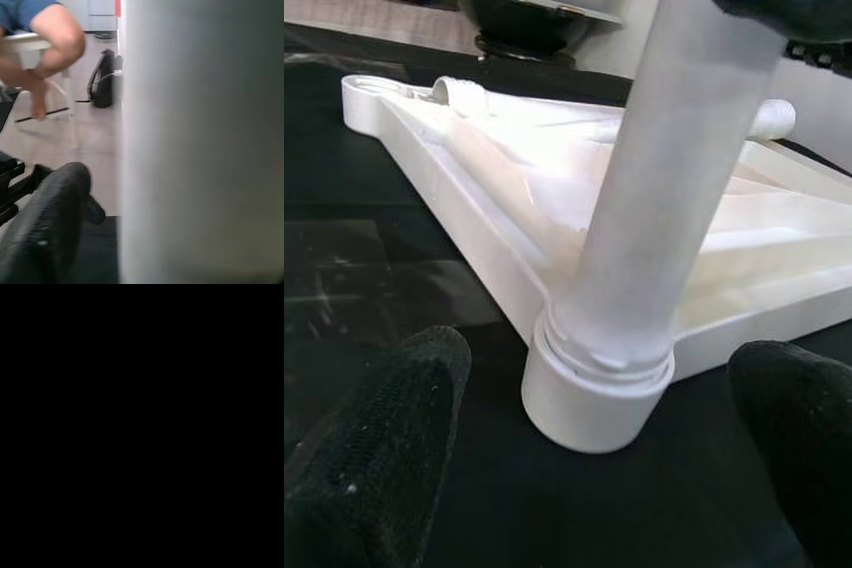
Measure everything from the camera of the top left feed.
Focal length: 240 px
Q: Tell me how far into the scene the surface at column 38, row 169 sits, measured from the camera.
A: 19.9 centimeters
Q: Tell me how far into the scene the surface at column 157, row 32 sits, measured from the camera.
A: 6.0 centimeters
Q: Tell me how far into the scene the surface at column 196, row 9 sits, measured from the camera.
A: 5.5 centimeters
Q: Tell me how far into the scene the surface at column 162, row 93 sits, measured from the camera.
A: 6.2 centimeters
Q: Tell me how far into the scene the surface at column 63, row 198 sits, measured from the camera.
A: 7.3 centimeters
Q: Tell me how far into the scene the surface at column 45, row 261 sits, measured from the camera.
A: 6.2 centimeters
